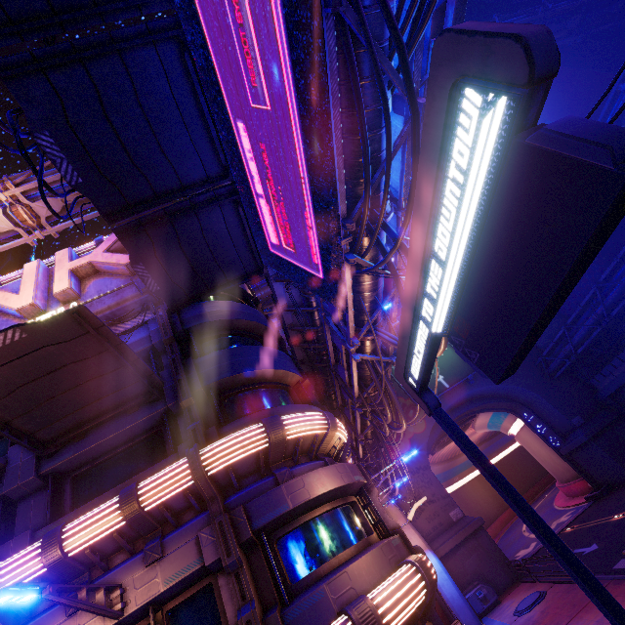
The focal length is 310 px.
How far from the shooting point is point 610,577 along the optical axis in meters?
13.5

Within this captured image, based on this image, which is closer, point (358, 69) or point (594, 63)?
point (358, 69)

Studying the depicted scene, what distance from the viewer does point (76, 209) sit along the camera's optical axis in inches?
643

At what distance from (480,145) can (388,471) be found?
73.8 ft

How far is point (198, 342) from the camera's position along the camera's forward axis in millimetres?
12797

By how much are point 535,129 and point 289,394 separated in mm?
12063

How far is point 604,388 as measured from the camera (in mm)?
27906

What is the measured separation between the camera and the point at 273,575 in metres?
7.62

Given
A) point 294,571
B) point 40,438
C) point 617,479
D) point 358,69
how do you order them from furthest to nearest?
point 617,479 → point 40,438 → point 294,571 → point 358,69

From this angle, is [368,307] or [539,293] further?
[368,307]

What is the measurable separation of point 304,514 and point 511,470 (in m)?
70.5

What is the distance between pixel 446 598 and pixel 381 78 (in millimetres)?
26708

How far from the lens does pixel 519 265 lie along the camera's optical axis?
2.62 meters

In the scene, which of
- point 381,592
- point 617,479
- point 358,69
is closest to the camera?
point 358,69

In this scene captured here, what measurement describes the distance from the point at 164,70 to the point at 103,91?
1.61 m

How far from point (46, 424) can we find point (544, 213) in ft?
42.3

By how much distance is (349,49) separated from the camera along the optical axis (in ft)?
17.3

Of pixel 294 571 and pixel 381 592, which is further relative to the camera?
pixel 294 571

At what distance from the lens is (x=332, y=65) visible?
5.41 metres

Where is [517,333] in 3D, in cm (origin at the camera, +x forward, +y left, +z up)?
(298, -195, -20)

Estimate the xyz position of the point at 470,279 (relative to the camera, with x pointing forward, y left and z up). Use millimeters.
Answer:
(3205, -1618, 336)

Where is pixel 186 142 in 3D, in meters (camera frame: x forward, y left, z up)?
(9.31, 3.77, 5.08)

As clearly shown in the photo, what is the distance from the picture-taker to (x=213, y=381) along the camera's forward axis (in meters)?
10.9
